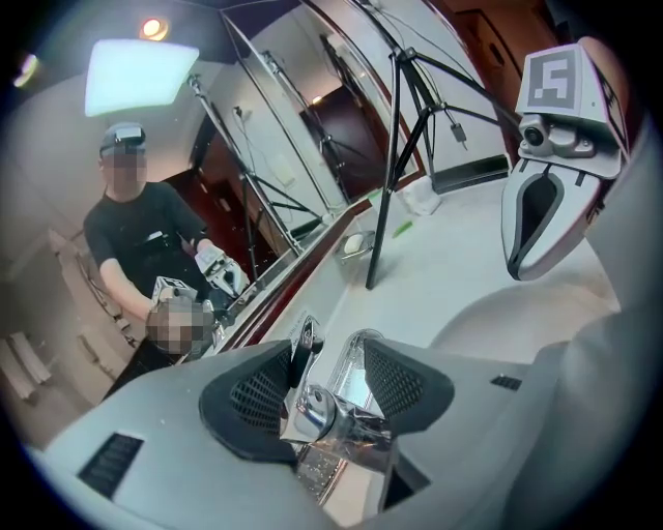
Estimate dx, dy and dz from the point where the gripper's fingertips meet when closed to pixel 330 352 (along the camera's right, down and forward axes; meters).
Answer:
(-0.006, 0.093, 0.125)

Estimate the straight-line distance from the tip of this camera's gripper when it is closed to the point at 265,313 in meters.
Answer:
0.125

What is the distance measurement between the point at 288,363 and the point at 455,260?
0.330m

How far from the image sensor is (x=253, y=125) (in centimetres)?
64.0

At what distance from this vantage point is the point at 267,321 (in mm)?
191

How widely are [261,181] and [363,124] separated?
512 mm

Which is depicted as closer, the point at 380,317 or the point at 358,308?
the point at 380,317

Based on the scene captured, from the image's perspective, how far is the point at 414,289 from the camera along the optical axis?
0.854 feet

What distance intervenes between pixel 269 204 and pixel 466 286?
0.546m

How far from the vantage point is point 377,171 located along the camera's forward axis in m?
0.638

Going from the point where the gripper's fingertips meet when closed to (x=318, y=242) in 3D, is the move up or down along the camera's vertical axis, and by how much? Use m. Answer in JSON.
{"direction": "up", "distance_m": 0.094}

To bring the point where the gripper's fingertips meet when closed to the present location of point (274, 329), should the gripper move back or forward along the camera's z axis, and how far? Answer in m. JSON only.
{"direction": "forward", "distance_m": 0.088}

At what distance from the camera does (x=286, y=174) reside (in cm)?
75.2

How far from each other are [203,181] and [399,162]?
1.802 metres

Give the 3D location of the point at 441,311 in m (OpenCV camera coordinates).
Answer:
(0.167, 0.072, 0.199)

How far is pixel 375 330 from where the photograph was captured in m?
0.230

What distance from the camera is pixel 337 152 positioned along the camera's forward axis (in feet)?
2.060

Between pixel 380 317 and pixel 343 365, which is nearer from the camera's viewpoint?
pixel 343 365

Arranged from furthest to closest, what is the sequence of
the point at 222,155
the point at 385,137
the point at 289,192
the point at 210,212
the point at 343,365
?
the point at 210,212 → the point at 222,155 → the point at 289,192 → the point at 385,137 → the point at 343,365

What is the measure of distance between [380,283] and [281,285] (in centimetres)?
20.5

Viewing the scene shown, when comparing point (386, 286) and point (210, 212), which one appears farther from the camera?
point (210, 212)

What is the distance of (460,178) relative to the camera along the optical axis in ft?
1.517

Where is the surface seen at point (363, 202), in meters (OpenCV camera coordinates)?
(0.101, -0.187, 0.455)

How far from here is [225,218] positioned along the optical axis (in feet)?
4.506

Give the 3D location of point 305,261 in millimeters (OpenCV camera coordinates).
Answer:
(-44, -3, 271)

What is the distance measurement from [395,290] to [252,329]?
0.249 m

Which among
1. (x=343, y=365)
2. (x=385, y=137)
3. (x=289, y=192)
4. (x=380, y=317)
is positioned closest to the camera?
(x=343, y=365)
